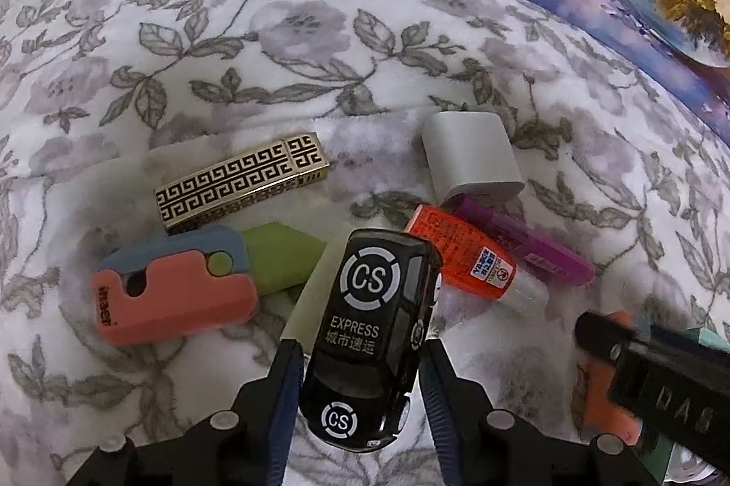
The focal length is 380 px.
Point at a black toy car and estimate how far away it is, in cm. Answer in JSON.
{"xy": [360, 375], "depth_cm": 10.2}
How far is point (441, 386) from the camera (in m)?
0.089
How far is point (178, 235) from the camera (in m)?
0.147
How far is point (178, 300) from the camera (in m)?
0.134
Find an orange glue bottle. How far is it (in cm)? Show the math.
Pixel: (480, 268)
Endpoints: (462, 290), (491, 239)
Apparent size = √((491 - 462)² + (290 - 239)²) = 59 px
Physical size ≈ 2.6 cm
Depth = focal length × physical size / apparent size = 380 × 2.6 / 59 = 16.7 cm
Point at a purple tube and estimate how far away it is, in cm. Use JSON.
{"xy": [537, 251], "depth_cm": 16.7}
